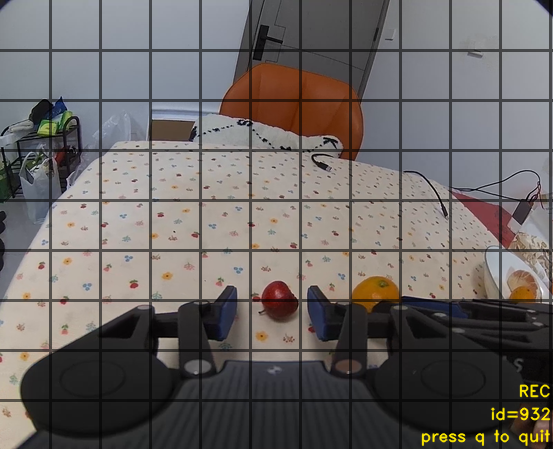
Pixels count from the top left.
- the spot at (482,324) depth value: 82 mm
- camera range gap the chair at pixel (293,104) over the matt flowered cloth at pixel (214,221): 577 mm
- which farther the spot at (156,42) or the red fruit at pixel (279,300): The spot at (156,42)
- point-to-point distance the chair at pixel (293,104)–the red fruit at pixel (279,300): 820 mm
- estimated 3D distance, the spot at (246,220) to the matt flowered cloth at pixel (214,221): 32 mm
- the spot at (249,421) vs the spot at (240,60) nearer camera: The spot at (249,421)
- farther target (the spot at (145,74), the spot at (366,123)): The spot at (366,123)
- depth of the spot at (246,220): 254 mm
